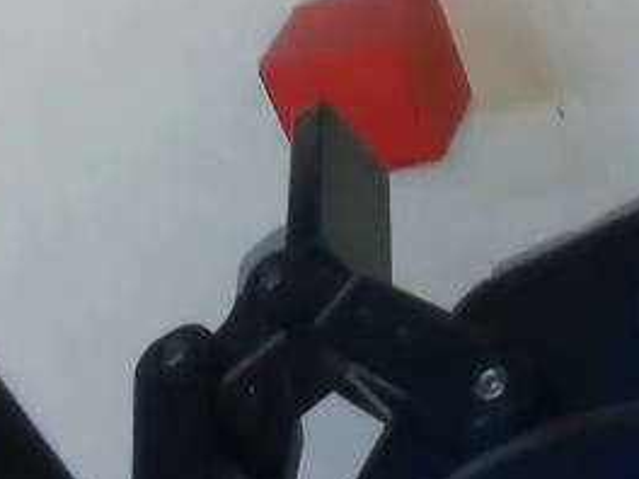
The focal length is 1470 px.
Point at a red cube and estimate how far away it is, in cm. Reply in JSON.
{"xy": [369, 52], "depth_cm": 45.6}
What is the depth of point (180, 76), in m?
0.538
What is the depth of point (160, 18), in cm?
52.7
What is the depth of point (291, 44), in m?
0.478
